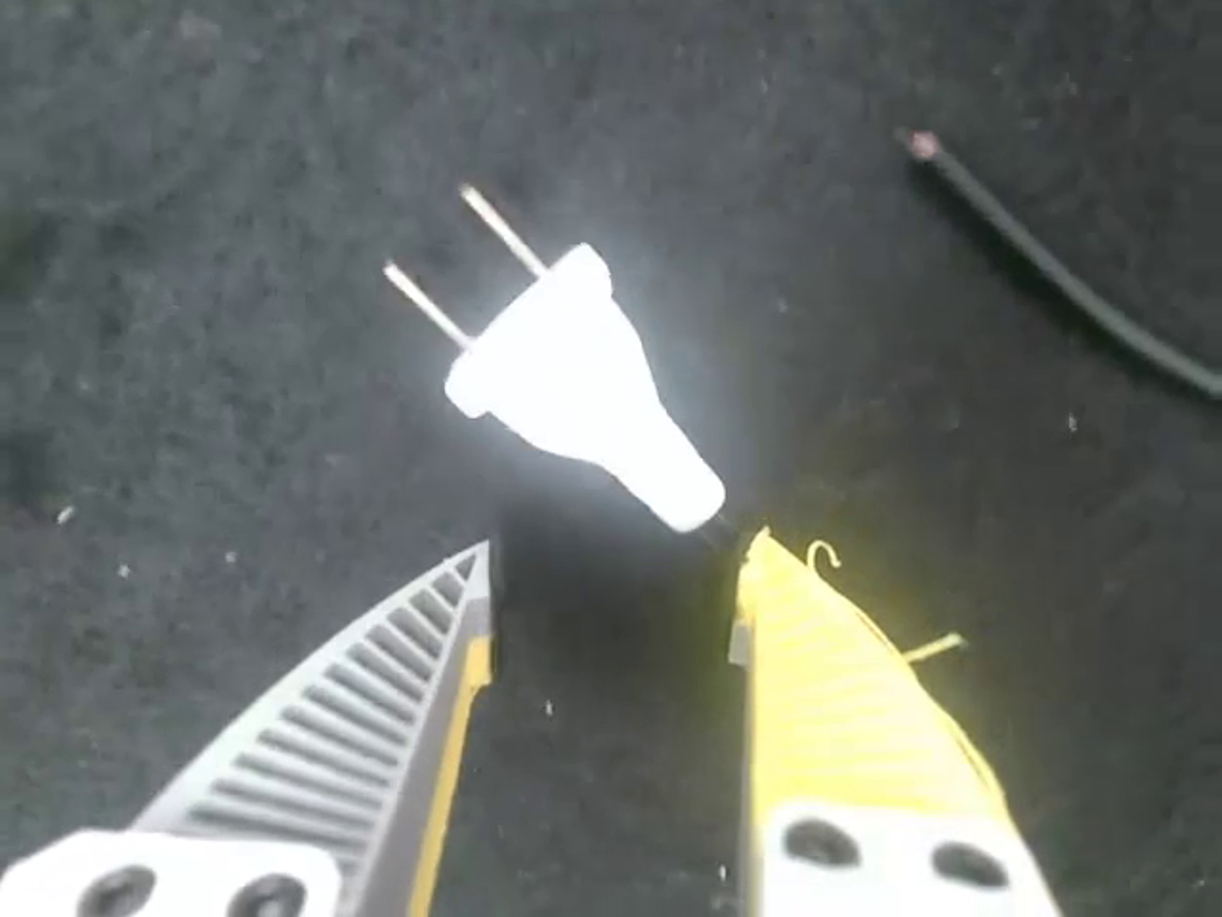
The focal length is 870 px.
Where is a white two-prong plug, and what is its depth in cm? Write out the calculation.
Position in the image: (571, 381)
Opposite edges: (468, 417), (635, 328)
Apparent span = sqrt((635 - 468)^2 + (417 - 328)^2) = 189 px
Actual span ≈ 2.6 cm
Distance = focal length * actual span / apparent span = 870 * 2.6 / 189 = 12.0 cm
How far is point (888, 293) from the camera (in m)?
0.12
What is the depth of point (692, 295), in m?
0.12
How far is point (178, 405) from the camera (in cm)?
12.1
